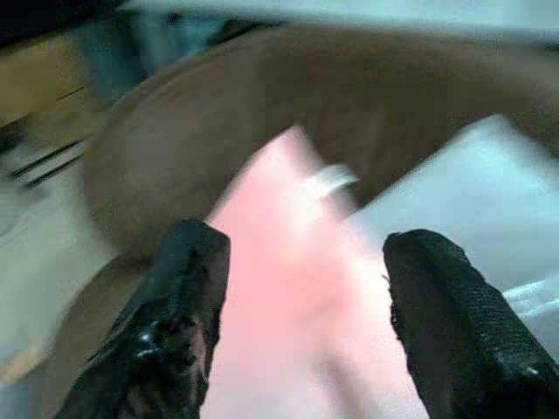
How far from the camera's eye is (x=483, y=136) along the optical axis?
0.389 metres

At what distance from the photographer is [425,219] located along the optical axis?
0.341 m

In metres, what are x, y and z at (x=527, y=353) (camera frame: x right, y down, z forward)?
(0.040, 0.024, 0.058)

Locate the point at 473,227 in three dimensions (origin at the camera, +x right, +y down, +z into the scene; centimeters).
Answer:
(16.7, 1.7, 30.6)

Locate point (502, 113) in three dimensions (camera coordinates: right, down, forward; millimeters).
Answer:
(266, -113, 424)

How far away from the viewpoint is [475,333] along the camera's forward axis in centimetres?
6.0

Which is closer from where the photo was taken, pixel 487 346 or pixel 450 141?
pixel 487 346

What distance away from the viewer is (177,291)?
6.5cm

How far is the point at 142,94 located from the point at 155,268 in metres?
0.587

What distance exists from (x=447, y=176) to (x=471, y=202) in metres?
0.045

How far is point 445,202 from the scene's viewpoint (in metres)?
0.338

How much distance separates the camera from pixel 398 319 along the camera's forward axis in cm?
9.2

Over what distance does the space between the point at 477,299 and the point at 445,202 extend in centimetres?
30.0

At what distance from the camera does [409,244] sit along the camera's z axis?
90 mm

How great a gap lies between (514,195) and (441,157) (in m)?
0.100

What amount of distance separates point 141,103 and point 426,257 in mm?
583

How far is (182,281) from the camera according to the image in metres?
0.068

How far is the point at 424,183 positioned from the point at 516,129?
0.144m

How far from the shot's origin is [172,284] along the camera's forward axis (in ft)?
0.218
